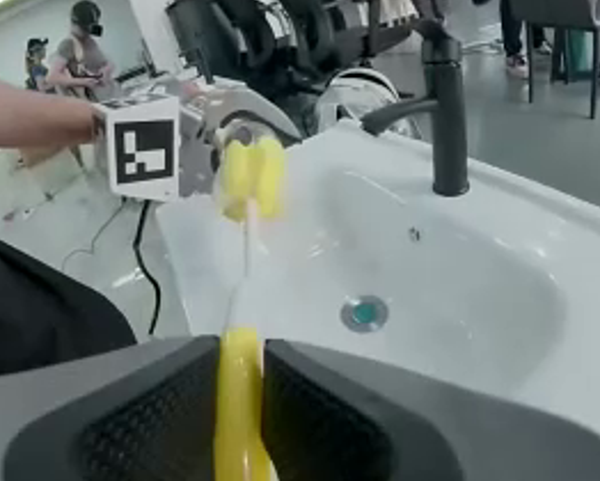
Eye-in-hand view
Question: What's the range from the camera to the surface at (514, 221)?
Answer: 0.346 m

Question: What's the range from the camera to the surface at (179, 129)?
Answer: 0.255 m

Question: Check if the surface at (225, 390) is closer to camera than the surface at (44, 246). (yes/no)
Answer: yes

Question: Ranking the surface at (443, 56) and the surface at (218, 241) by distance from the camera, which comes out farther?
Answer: the surface at (218, 241)

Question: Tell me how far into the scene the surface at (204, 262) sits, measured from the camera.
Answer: 0.414 m

